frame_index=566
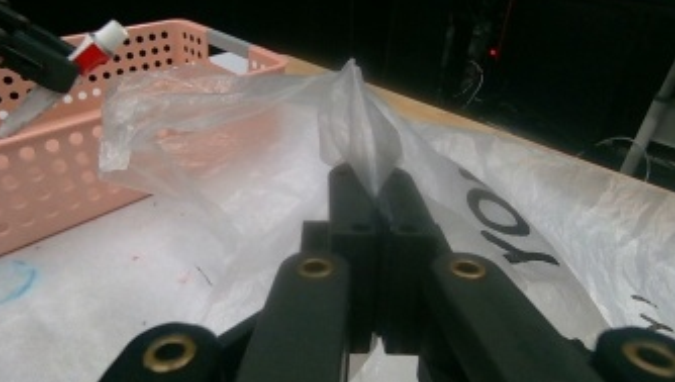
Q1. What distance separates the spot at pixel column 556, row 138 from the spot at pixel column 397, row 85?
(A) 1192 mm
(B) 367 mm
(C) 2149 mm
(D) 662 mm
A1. D

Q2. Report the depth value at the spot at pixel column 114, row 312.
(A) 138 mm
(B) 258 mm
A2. B

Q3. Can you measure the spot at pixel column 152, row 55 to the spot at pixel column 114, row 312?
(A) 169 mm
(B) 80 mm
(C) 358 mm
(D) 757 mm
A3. C

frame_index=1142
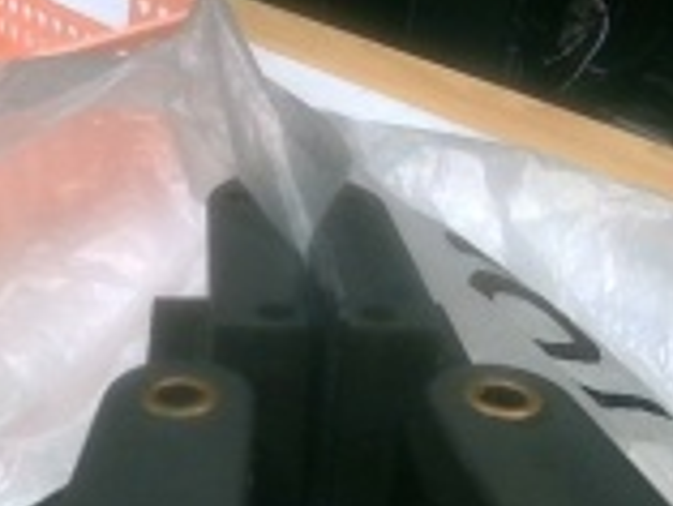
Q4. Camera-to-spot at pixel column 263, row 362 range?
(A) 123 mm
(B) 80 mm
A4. B

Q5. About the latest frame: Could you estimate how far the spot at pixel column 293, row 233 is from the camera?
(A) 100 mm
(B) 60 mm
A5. A

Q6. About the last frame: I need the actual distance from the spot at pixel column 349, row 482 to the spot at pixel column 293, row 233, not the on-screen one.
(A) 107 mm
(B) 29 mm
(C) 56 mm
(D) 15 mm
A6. B

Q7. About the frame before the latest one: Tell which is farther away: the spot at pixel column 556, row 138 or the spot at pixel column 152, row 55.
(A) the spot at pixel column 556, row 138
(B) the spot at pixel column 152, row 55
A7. A

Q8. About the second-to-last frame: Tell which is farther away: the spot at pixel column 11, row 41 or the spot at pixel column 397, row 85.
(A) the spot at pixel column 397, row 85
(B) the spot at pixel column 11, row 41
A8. A

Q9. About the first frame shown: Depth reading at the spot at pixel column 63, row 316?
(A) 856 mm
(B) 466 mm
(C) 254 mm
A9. C

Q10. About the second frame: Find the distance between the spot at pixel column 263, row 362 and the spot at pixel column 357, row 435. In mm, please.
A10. 10 mm.

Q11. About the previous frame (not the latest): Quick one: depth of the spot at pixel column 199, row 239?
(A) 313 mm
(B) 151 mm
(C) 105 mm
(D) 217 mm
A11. A

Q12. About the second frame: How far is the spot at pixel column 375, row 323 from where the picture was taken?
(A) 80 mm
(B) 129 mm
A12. A

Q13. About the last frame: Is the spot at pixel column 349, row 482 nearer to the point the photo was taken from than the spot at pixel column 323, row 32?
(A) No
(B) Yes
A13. B

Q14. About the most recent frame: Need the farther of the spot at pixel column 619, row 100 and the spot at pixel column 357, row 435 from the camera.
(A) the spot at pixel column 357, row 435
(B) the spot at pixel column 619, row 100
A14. B

